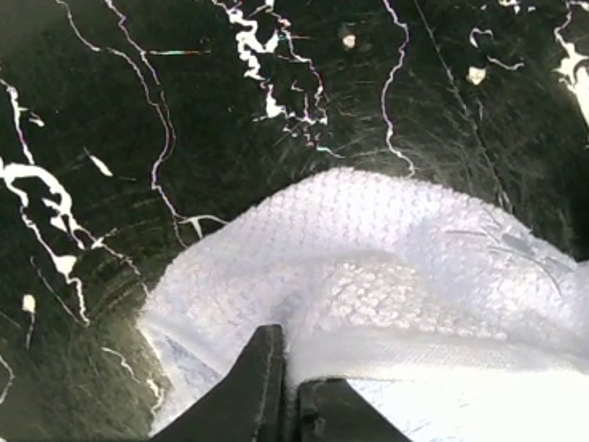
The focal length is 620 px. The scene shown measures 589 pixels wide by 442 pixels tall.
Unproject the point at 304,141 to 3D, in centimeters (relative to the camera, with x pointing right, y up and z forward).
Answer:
(0.4, 2.9, 23.5)

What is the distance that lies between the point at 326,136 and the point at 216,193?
4.6 centimetres

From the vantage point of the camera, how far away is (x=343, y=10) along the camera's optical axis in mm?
233

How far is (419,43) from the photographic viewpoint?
0.234 meters

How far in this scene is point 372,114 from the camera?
235mm

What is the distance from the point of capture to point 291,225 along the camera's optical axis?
22.2 cm

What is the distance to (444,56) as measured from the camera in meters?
0.234

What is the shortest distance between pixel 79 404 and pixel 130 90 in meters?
0.121

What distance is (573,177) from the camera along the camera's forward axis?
23.7cm

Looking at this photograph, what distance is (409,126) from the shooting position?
0.235 m

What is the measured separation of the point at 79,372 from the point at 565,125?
20.8cm

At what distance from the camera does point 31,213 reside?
0.768ft

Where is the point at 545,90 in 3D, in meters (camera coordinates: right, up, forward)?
(0.094, 0.049, 0.235)

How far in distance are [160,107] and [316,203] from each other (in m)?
0.068

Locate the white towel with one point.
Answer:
(460,295)
